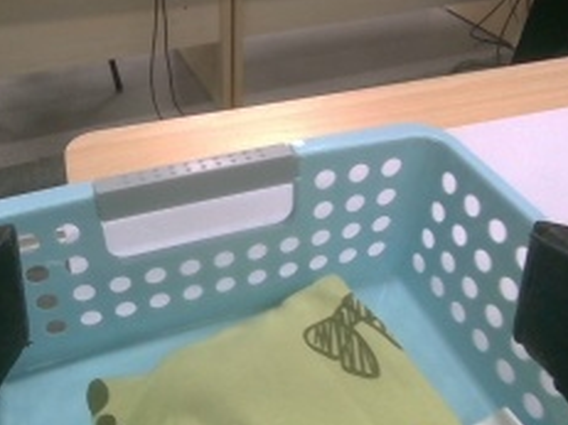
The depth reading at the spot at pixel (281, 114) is 432 millimetres.
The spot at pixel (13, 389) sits 213 millimetres from the camera.
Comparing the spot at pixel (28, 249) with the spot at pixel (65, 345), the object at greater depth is the spot at pixel (65, 345).
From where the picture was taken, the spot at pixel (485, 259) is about 216 millimetres away.
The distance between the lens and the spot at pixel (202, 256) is 224 millimetres.
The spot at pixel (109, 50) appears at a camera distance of 1281 millimetres.
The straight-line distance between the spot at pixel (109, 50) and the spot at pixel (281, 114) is 1006 millimetres.
